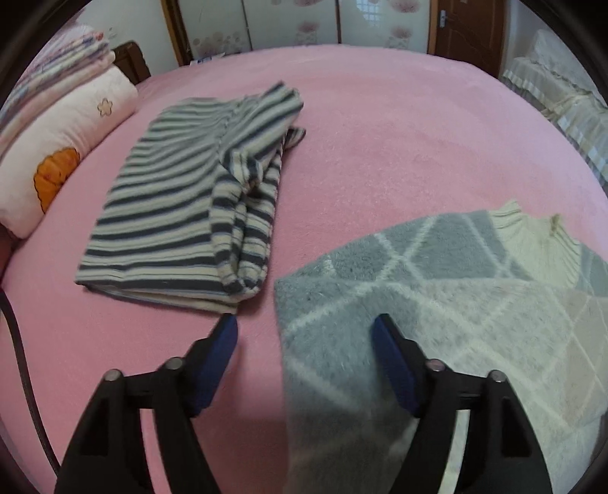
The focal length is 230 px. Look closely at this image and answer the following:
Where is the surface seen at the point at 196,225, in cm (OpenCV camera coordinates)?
(-7.3, -2.2, 14.8)

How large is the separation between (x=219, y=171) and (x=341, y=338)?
13.2 cm

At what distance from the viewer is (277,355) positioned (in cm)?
12.6

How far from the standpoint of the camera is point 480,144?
0.749ft

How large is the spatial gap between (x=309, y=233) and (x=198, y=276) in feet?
0.27

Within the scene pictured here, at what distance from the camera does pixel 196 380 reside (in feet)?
0.21

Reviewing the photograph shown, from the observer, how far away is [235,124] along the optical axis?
0.603ft

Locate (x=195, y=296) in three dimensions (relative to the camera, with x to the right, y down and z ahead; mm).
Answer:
(-66, 24, 132)

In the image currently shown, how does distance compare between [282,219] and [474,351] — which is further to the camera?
[282,219]

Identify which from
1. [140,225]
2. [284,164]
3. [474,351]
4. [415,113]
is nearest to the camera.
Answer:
[474,351]

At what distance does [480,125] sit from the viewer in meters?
0.26

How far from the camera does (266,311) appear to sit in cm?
14.1

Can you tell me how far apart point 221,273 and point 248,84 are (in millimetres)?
529

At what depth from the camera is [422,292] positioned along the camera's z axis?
122 millimetres

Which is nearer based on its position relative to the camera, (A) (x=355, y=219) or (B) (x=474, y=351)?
(B) (x=474, y=351)

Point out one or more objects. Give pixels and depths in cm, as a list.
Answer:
- striped sweater (182, 197): 16.2 cm
- pink bed (418, 125): 25.4 cm

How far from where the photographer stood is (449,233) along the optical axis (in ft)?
0.46

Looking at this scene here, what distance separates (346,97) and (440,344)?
37.8 cm
